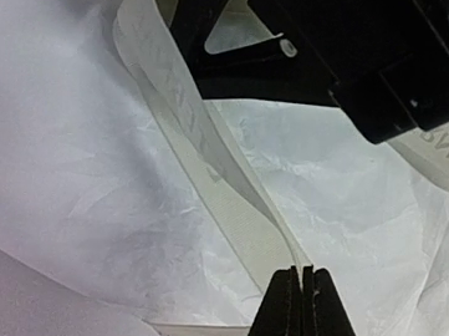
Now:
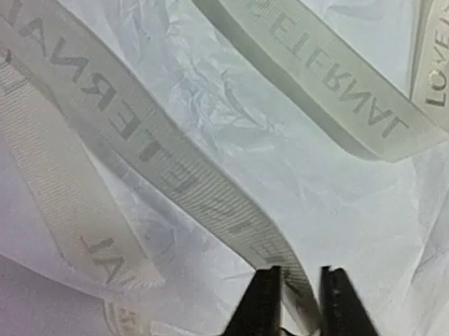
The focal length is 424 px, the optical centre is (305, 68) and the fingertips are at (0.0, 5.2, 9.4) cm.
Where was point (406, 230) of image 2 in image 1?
[411, 258]
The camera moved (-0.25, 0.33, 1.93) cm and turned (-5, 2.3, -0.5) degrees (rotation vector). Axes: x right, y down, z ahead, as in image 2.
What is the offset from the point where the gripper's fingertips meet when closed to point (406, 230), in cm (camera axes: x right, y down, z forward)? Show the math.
Match in image 1: (411, 258)
Lens distortion: too large to triangulate
Depth ≈ 16.6 cm
Right of the camera ≈ 4.2 cm
Down from the camera ≈ 6.8 cm
Offset = (right, down, depth) - fingertips = (4.2, 6.8, 16.6) - (0.0, 5.2, 9.4) = (4.2, 1.6, 7.2) cm
Between the fingers? no
